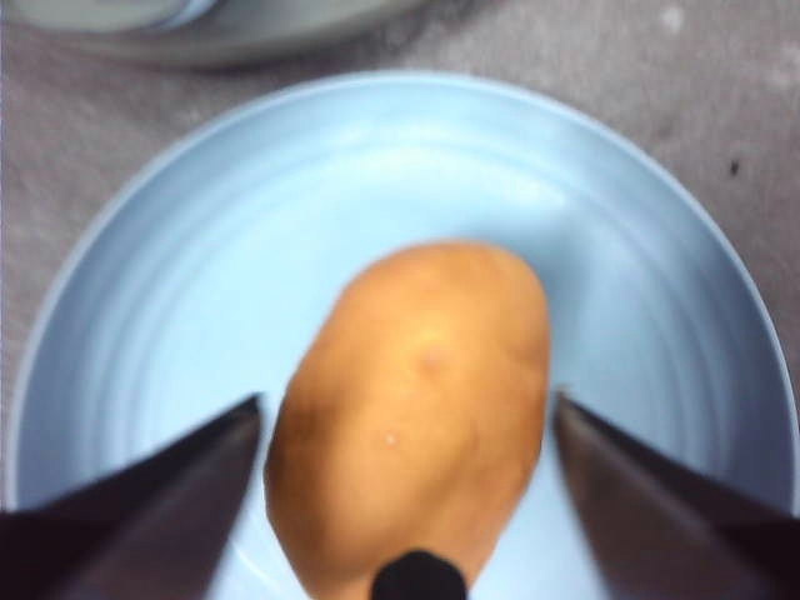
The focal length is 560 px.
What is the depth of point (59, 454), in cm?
15.6
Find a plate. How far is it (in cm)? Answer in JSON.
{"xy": [186, 250], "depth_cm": 17.0}
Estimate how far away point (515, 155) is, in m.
0.17
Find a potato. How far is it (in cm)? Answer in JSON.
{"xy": [418, 399], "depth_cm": 10.7}
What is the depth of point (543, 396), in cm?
12.1
